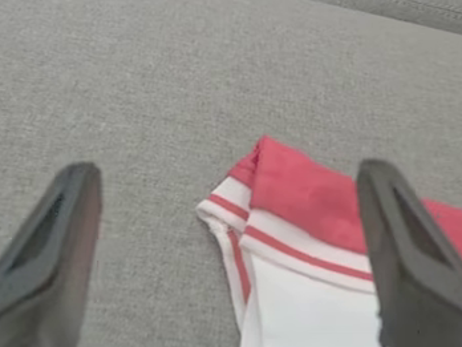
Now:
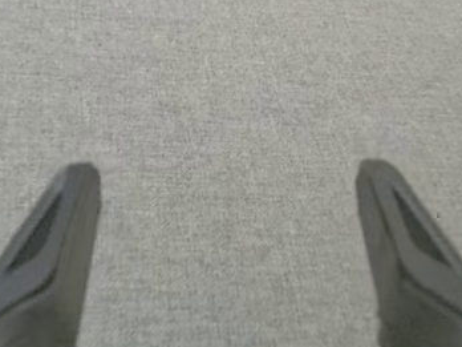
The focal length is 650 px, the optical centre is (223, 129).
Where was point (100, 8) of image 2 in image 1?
[322, 122]
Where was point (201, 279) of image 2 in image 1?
hidden
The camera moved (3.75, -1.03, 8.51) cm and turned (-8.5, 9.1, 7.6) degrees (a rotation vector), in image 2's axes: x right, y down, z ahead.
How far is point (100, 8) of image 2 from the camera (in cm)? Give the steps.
Match in image 1: (322, 122)
Lens distortion: small
With the camera's turn undone = (322, 122) rotated by (8.5, -9.1, -7.6) degrees = (211, 19)
Disparity in x = 211 - 100 = 111 px
Pixels from centre = 211 - 223 = -12 px
Depth = (focal length * move right - pixels from centre * move ahead) / disparity = (650 * 3.75 - (-12) * 8.51) / 111 = (2437.5 - (-102.12)) / 111 = 2539.62 / 111 = 22.9 cm
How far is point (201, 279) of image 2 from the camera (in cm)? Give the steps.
Match in image 1: hidden, so can't triangulate
Estimated depth: about 15.9 cm
